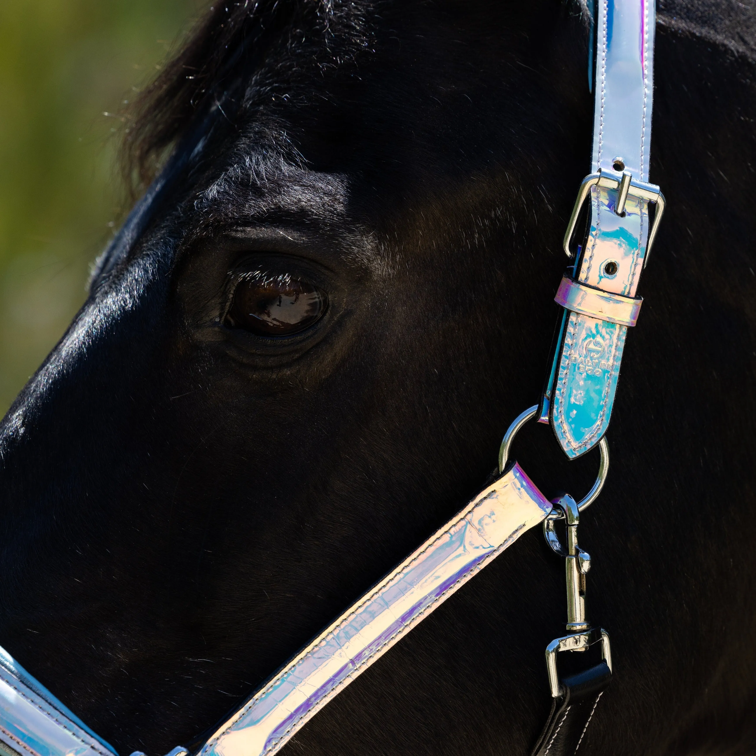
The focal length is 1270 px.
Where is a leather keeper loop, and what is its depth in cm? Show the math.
Location: (598, 302)
Edges: (556, 290), (638, 314)
Span in pixels = sqrt((638 - 556)^2 + (314 - 290)^2) = 85 px
Actual span ≈ 3.9 cm
Distance = focal length * actual span / span in pixels = 1270 * 3.9 / 85 = 58.3 cm
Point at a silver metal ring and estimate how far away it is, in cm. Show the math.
Location: (602, 462)
Edges: (506, 432), (603, 486)
Span in pixels = sqrt((603 - 506)^2 + (486 - 432)^2) = 111 px
Actual span ≈ 5.2 cm
Distance = focal length * actual span / span in pixels = 1270 * 5.2 / 111 = 59.5 cm
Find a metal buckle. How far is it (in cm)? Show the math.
Location: (621, 197)
Edges: (574, 204), (663, 198)
Span in pixels = sqrt((663 - 574)^2 + (204 - 198)^2) = 89 px
Actual span ≈ 4.1 cm
Distance = focal length * actual span / span in pixels = 1270 * 4.1 / 89 = 58.5 cm
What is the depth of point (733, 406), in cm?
62.9
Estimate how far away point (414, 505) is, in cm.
59.4
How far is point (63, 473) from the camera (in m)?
0.595
